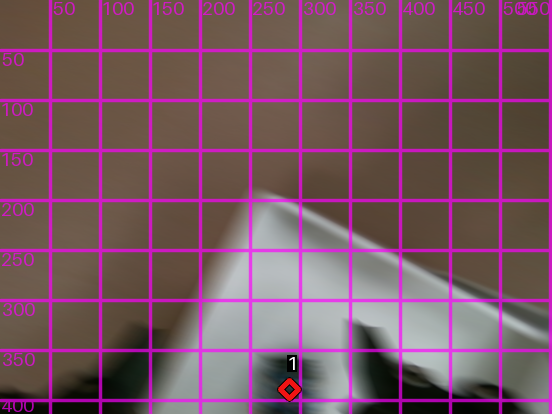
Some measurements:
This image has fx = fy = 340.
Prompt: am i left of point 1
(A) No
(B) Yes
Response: (B)

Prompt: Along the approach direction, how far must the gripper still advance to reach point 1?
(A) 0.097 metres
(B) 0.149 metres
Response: (A)

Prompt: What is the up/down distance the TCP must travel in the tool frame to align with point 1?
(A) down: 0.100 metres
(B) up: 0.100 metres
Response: (A)

